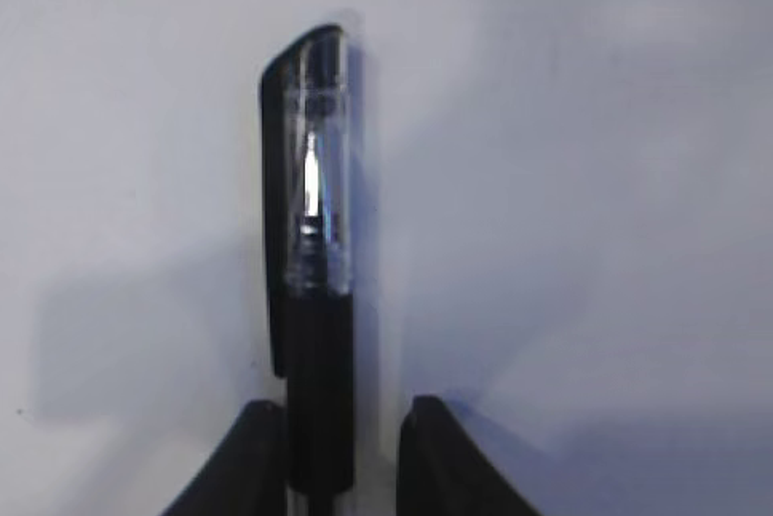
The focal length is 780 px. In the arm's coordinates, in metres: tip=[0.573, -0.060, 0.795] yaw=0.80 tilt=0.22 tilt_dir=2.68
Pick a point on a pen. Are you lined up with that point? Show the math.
Pen: at (315, 272)
Where the gripper would land: (335, 421)
Gap right in the image ≈ -0.003 m
Gap up in the image ≈ 0.023 m
Image right, in the arm's axes = (cos(yaw), sin(yaw)) = (cos(0.80), sin(0.80)) = (0.697, 0.717)
Image up, in the arm's axes = (-sin(yaw), cos(yaw)) = (-0.717, 0.697)
Move = gap right × image right + gap up × image up = -0.003 × (0.697, 0.717) + 0.023 × (-0.717, 0.697) = (-0.019, 0.014) m
Goal = tip + move = (0.573, -0.060) + (-0.019, 0.014) = (0.554, -0.046) m
Distance to move = √((-0.019)² + 0.014²) = 0.024 m
Lined up (within 0.02 m)? 0.024 ≥ 0.02, so no
